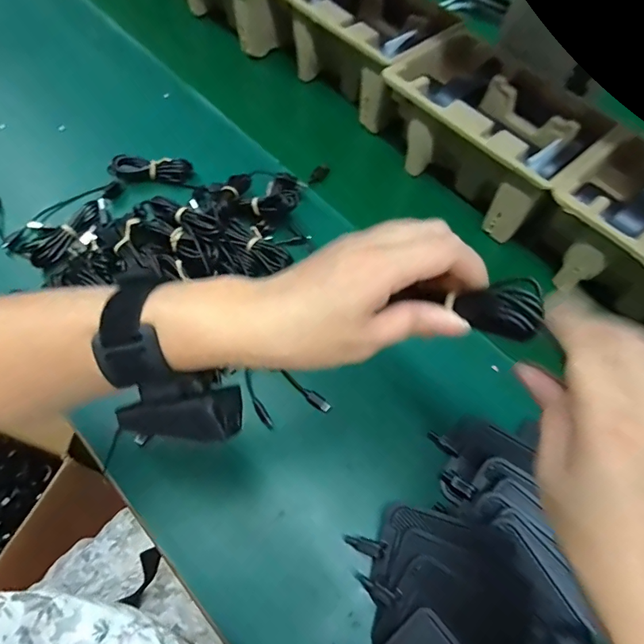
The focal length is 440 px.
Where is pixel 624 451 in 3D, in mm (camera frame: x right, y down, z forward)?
(119, 51, 174)

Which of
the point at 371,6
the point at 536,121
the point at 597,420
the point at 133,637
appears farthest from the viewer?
the point at 371,6

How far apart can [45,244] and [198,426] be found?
330 mm

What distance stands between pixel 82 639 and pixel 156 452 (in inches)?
9.57

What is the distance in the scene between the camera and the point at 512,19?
56.8 centimetres

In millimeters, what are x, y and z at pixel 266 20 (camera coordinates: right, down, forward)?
(-76, -414, 610)

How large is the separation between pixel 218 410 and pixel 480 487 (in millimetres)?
245

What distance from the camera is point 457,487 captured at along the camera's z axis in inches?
14.44

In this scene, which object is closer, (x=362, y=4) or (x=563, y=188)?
(x=563, y=188)

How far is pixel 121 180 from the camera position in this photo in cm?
51.0

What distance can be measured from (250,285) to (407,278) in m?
0.081

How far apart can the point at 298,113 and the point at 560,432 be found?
0.638 meters

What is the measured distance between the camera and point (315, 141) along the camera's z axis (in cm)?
73.2

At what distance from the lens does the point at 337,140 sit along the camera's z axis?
73.5 cm

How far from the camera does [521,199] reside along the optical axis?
0.460 m

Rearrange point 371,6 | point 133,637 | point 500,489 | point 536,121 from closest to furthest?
point 133,637
point 500,489
point 536,121
point 371,6

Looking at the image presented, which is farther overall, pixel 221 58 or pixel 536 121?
pixel 221 58

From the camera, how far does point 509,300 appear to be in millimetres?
213

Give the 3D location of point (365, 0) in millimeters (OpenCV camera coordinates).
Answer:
(56, -417, 575)

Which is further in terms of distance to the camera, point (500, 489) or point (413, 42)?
point (413, 42)

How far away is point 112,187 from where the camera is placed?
509mm

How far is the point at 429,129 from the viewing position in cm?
50.3

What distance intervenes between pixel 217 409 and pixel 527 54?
0.612m
